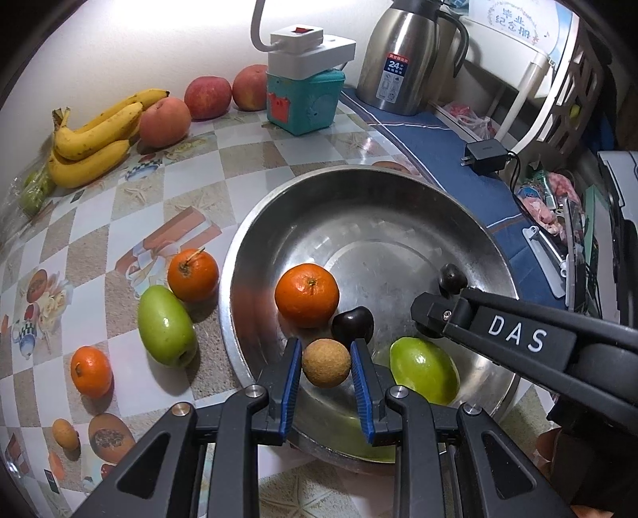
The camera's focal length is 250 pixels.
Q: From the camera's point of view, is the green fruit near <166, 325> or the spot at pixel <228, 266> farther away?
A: The spot at pixel <228, 266>
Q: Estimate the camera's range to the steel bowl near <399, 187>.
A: 8.1 inches
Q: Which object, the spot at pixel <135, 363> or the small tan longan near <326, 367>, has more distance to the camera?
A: The spot at pixel <135, 363>
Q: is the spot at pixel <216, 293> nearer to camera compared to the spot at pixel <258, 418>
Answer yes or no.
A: No
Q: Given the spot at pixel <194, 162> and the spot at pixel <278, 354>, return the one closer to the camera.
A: The spot at pixel <278, 354>
